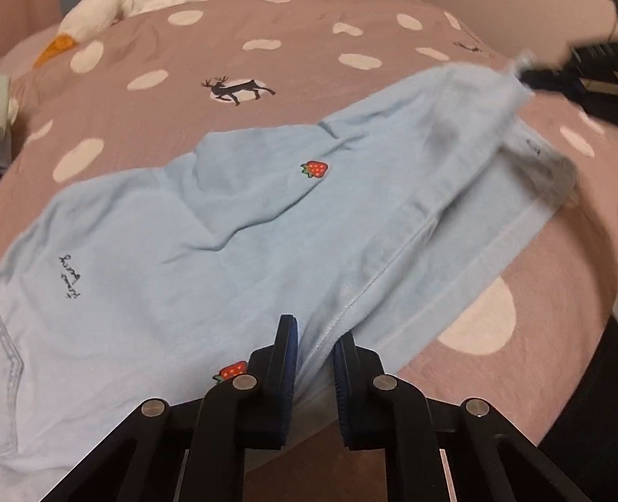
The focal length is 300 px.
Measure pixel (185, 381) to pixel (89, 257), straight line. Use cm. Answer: approx. 10.2 centimeters
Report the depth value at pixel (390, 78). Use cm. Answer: approx. 34.1 centimeters
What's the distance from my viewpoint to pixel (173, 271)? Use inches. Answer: approx. 6.0 inches
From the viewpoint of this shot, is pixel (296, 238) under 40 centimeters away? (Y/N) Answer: Y
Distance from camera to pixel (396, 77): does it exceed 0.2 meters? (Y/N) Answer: Y
